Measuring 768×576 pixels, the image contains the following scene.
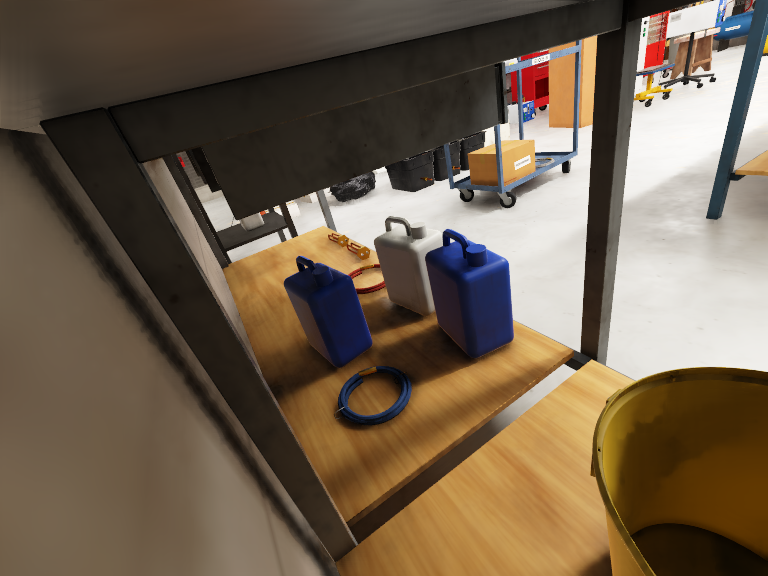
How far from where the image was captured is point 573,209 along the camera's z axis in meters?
1.967

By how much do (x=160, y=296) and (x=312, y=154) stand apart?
34.6 cm

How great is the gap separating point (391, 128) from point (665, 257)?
136.6 centimetres

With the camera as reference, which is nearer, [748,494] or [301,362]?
[748,494]

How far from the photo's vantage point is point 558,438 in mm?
615

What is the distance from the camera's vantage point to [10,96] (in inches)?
6.09

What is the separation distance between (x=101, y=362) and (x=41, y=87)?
5.56 inches

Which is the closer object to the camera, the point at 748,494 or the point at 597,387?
the point at 748,494

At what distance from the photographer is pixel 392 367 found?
2.804ft

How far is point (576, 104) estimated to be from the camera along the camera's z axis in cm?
229.0

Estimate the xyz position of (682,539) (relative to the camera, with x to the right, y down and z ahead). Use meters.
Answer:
(0.399, 0.336, 0.454)

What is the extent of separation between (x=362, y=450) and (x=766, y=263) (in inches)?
60.50

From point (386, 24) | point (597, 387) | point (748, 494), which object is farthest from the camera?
point (597, 387)

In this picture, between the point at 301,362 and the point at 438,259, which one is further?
the point at 301,362

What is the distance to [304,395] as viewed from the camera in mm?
867

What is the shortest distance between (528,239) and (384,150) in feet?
4.591

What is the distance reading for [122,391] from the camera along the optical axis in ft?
0.669

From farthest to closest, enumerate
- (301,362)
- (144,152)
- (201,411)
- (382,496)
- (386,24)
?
1. (301,362)
2. (382,496)
3. (201,411)
4. (144,152)
5. (386,24)

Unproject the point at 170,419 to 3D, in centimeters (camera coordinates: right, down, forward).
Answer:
(-15.8, 9.8, 25.2)

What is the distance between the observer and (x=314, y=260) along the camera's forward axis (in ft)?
5.423

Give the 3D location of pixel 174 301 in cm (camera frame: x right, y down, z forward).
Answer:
(-18.5, 1.2, 30.0)

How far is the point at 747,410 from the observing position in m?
0.371

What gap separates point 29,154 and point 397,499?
2.858ft
